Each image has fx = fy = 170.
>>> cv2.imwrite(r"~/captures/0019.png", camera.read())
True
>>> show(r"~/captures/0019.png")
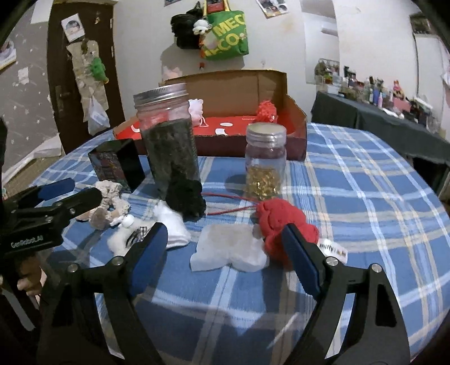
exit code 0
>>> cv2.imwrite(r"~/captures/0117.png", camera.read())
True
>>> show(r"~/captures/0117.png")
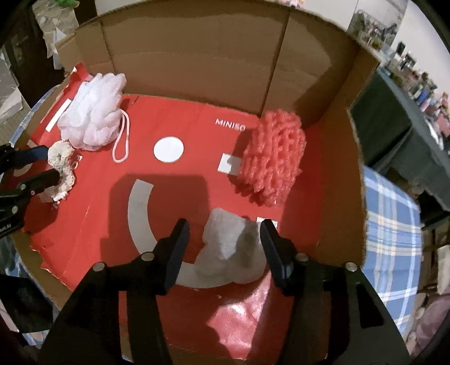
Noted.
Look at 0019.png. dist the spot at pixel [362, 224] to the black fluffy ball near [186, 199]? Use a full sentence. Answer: The segment joining the spot at pixel [362, 224] and the black fluffy ball near [186, 199] has a length of 0.185 meters.
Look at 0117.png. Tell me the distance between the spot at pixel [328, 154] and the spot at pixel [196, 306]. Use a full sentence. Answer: The 3D distance between the spot at pixel [328, 154] and the spot at pixel [196, 306] comes to 0.172 meters.
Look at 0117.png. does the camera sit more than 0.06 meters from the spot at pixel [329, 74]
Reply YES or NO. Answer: YES.
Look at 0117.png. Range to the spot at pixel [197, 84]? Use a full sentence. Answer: The estimated depth of the spot at pixel [197, 84] from the camera is 0.180 meters.
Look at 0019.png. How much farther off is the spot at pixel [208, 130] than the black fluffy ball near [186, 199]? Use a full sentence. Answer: Relative to the black fluffy ball near [186, 199], the spot at pixel [208, 130] is further back by 0.236 meters.
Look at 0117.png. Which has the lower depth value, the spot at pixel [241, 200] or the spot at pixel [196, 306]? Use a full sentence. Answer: Out of the spot at pixel [241, 200] and the spot at pixel [196, 306], closest to the camera is the spot at pixel [196, 306].
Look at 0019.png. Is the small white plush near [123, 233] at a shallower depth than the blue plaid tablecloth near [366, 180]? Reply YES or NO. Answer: YES.
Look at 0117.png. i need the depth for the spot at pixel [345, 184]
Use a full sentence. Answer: Looking through the camera, the spot at pixel [345, 184] is about 0.100 meters away.
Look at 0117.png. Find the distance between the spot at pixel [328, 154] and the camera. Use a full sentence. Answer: The spot at pixel [328, 154] sits 0.135 meters from the camera.
